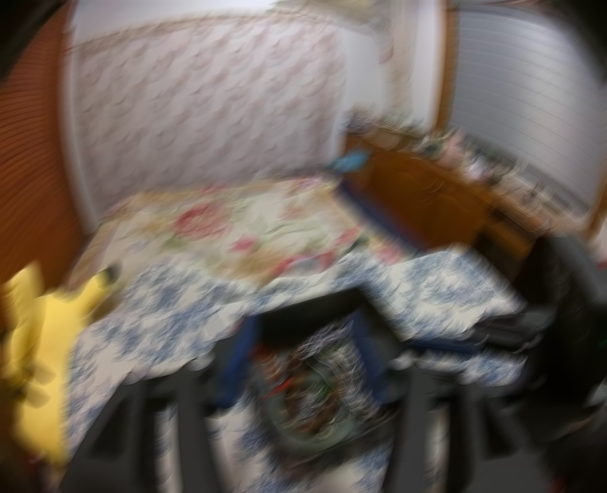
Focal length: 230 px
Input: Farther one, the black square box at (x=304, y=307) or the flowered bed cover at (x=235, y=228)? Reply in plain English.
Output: The flowered bed cover is more distant.
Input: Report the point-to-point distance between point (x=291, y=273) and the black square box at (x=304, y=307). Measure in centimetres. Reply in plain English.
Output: Just about 48.2 centimetres.
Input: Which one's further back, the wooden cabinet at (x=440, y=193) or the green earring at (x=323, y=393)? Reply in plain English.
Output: It would be the wooden cabinet.
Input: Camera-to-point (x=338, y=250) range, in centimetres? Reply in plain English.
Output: Somewhere near 80.3 centimetres.
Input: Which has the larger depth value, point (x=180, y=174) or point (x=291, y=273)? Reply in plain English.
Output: point (x=180, y=174)
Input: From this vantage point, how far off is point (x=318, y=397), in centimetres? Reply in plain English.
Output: Around 17.8 centimetres.
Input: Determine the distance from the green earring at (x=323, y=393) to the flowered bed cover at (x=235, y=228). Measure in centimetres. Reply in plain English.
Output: It comes to 83.1 centimetres.
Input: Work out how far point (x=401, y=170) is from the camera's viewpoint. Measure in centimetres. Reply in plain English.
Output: Roughly 149.7 centimetres from the viewpoint.
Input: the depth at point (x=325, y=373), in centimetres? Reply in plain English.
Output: Maybe 19.6 centimetres.
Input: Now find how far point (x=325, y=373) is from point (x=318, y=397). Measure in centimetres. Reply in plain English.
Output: 2.4 centimetres
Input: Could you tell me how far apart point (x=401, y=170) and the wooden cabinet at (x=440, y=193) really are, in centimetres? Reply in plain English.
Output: Roughly 37.4 centimetres.
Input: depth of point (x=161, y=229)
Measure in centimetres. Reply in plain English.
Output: It's about 87.2 centimetres away.
